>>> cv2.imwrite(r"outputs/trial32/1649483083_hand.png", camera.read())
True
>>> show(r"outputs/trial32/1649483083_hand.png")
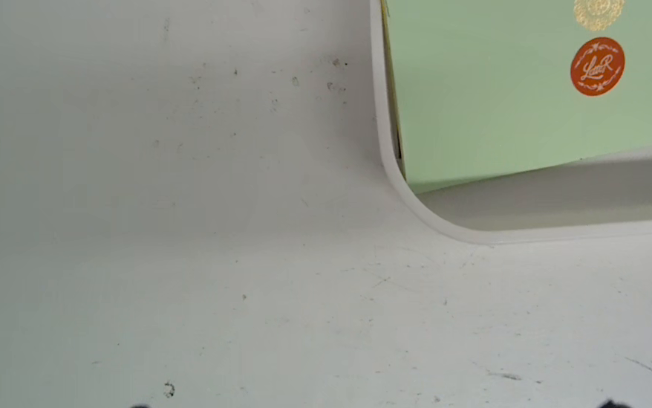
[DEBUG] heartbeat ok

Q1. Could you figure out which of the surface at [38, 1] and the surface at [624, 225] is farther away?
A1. the surface at [38, 1]

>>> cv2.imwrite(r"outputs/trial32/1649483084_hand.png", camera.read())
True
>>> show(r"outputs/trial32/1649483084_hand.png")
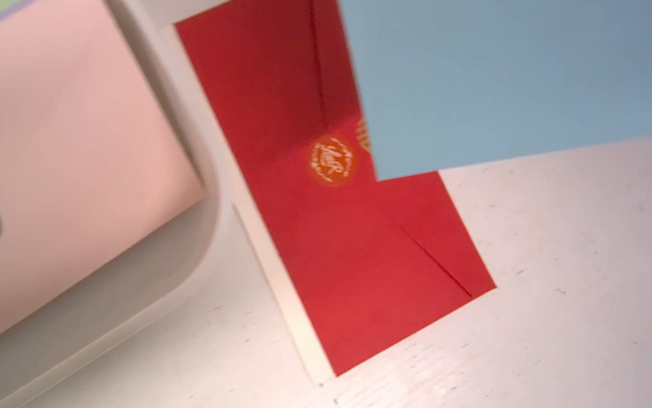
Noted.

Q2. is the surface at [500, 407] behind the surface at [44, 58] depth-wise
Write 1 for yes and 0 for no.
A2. 1

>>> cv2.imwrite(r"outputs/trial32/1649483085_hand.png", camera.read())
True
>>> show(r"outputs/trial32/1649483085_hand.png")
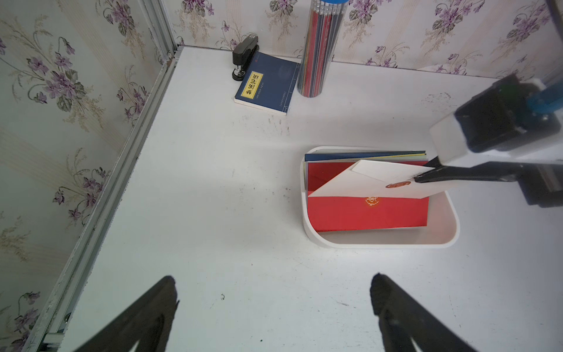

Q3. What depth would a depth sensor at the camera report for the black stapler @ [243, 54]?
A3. 47.3 centimeters

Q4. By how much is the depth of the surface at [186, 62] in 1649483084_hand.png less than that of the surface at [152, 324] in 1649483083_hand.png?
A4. 6.0 centimeters

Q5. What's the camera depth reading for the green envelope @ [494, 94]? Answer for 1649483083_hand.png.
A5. 24.0 centimeters

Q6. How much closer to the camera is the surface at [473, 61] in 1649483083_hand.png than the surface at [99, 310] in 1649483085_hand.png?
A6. 4.0 centimeters

